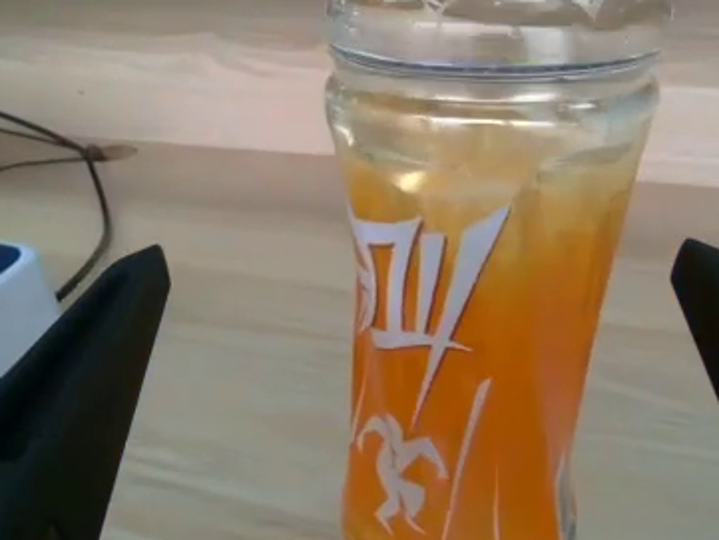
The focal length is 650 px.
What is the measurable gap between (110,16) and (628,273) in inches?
19.96

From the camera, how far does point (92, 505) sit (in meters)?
0.089

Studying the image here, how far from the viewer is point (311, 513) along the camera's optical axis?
0.808ft

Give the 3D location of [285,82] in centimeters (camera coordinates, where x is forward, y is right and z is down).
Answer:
(58.8, -6.5, -16.6)

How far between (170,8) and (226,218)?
0.756 ft

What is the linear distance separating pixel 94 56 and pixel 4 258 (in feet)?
1.398

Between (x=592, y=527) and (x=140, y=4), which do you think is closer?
(x=592, y=527)

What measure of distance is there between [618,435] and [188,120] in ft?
1.645

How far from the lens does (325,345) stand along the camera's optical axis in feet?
1.114

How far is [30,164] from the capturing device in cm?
61.5

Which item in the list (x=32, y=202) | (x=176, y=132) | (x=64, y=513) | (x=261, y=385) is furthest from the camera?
(x=176, y=132)

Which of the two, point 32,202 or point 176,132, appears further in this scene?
point 176,132

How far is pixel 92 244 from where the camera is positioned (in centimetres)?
45.9

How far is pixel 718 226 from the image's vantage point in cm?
44.2

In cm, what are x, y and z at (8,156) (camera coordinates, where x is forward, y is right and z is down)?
(63.3, -33.3, -10.8)

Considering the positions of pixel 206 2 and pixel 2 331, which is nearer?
pixel 2 331

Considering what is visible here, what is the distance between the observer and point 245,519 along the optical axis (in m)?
0.245

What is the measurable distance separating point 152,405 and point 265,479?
0.245ft

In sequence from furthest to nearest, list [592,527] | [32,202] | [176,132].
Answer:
[176,132], [32,202], [592,527]

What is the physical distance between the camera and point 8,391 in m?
0.085

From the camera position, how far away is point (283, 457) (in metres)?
0.272

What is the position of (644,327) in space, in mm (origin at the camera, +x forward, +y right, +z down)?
(344, 152, 31)
